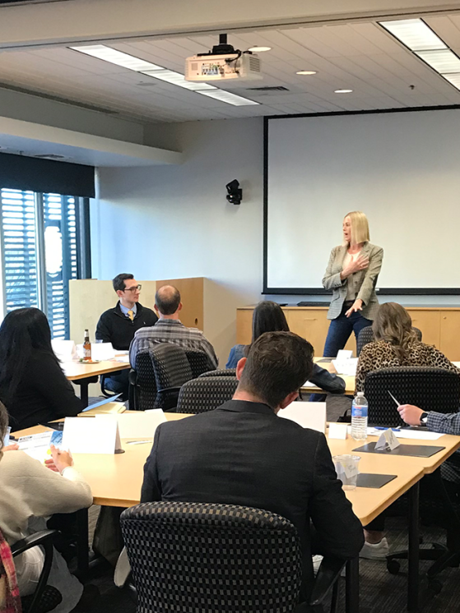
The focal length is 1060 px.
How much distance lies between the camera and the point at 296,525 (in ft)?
9.35

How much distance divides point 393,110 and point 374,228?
1.28m

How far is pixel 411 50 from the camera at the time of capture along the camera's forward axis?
8.26 m

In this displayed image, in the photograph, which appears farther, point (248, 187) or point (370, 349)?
point (248, 187)

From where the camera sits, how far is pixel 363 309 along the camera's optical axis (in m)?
8.34

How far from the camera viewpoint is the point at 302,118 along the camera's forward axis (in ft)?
40.2

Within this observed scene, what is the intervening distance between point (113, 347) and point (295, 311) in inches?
126

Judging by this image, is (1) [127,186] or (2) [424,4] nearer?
(2) [424,4]

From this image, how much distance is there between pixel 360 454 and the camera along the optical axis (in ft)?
14.2

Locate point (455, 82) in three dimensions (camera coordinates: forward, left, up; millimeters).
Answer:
(10054, -2042, 2021)

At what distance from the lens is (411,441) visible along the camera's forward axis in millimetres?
4604

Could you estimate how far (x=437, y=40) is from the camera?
7.90 metres

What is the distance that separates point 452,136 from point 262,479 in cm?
941

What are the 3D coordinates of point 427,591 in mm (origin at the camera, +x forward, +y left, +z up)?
(4860, -911, -1314)

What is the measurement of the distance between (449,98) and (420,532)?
267 inches

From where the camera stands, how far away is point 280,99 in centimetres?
1098

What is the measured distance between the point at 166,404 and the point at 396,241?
6126 mm

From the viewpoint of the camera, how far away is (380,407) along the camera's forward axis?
17.4 ft

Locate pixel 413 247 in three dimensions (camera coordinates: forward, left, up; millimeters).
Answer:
(11972, -2014, 632)

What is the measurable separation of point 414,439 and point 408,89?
6.43 m

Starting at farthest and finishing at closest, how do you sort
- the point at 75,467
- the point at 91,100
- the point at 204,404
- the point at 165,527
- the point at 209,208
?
the point at 209,208
the point at 91,100
the point at 204,404
the point at 75,467
the point at 165,527

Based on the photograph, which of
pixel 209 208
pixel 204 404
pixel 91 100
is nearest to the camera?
pixel 204 404
